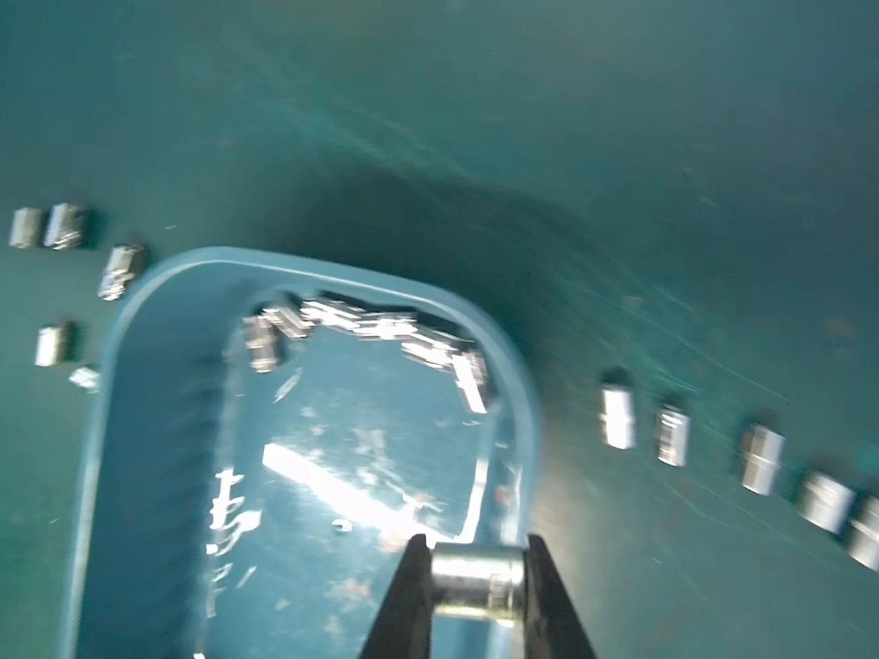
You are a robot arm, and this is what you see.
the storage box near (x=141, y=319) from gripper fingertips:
15.0 cm
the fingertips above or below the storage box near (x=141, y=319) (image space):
below
